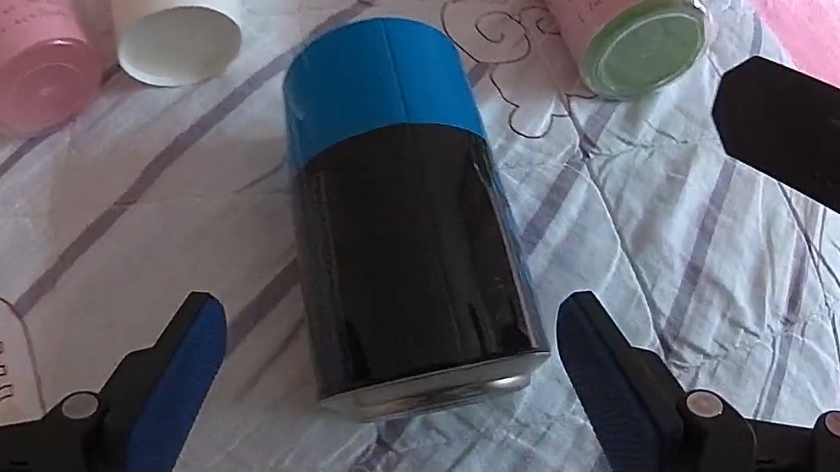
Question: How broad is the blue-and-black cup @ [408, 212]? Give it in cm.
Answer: That'd be about 5.8cm.

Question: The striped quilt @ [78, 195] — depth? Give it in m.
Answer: Estimated at 0.178m.

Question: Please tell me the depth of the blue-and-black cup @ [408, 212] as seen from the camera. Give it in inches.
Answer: The blue-and-black cup @ [408, 212] sits about 5.1in away.

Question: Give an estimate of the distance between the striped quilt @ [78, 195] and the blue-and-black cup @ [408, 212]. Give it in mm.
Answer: I get 135mm.

